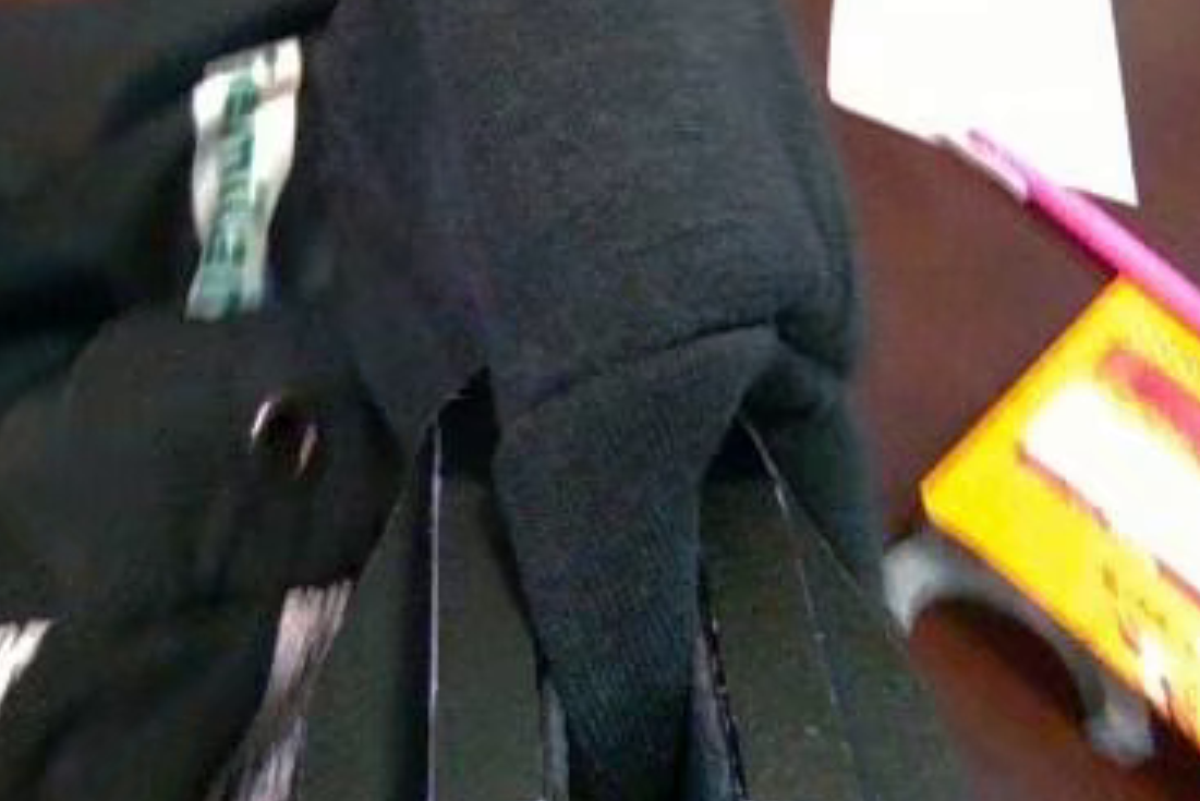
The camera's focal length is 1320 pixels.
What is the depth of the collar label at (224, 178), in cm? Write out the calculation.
Real span: about 1.9 cm
Edges: (189, 178), (284, 180)
Apparent span = sqrt((284 - 189)^2 + (180 - 178)^2) = 95 px
Depth = focal length * real span / apparent span = 1320 * 1.9 / 95 = 26.4 cm
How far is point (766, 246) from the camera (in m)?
0.076
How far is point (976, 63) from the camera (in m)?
0.419
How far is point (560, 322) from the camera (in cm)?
7.8
